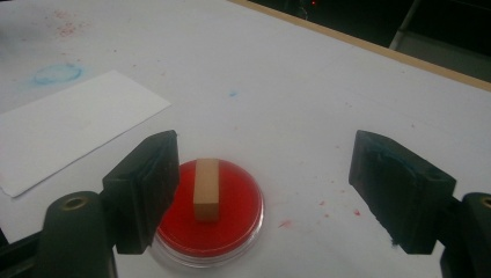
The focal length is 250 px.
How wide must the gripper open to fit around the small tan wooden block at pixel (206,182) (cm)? 1.4 centimeters
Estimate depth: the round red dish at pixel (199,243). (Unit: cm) 15.2 centimeters
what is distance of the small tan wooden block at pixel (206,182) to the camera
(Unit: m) 0.157 meters
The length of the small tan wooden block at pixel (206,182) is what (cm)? 4.0 centimeters
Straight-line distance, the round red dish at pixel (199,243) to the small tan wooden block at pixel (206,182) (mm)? 37 millimeters
